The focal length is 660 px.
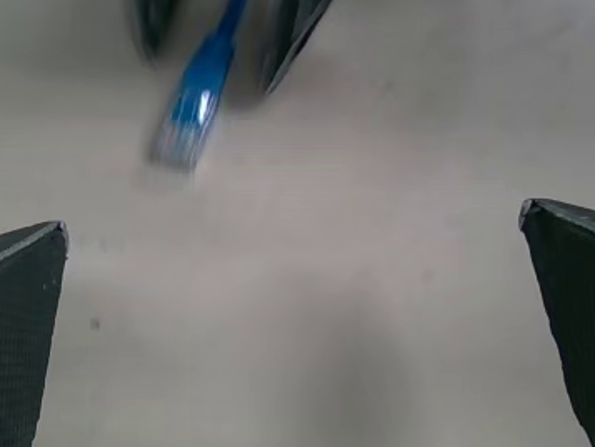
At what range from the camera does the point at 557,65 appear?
184 mm

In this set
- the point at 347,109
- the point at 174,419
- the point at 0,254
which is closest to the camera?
the point at 0,254

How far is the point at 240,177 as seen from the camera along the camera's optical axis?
0.157 meters

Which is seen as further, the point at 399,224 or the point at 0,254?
the point at 399,224

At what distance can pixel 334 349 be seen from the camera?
5.46 inches

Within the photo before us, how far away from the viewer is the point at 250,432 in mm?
128

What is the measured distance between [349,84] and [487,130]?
0.121 feet

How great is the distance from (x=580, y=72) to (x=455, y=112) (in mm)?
40

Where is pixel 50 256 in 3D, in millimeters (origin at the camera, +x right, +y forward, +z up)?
(-35, 92, -5)

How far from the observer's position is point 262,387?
0.133 meters

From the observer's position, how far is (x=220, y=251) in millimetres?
147

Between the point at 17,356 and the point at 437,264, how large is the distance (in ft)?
0.318

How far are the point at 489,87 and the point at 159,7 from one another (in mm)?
89

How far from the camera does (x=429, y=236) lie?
0.154m

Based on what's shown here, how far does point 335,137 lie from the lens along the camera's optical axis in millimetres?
165

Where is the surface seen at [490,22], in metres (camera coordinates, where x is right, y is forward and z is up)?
(0.054, 0.189, 0.057)

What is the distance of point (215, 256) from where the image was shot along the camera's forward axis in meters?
0.147

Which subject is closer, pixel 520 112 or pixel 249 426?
pixel 249 426

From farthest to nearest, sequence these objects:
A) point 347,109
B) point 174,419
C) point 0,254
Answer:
point 347,109
point 174,419
point 0,254

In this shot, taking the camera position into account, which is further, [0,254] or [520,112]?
[520,112]

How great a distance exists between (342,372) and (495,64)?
97 millimetres

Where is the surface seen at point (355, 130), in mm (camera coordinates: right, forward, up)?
(14, 166, 23)

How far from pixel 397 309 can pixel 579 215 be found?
5.8 centimetres
